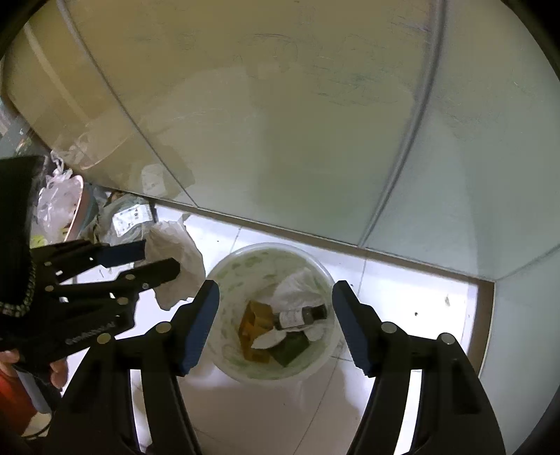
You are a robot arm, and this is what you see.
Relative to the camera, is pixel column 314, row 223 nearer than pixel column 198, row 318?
No.
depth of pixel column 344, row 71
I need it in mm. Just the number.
96
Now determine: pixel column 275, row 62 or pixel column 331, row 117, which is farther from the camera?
pixel column 331, row 117
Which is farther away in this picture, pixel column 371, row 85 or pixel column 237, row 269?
pixel column 237, row 269
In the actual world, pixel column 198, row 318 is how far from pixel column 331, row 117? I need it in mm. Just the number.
147
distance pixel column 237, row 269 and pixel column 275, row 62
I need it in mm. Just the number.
256
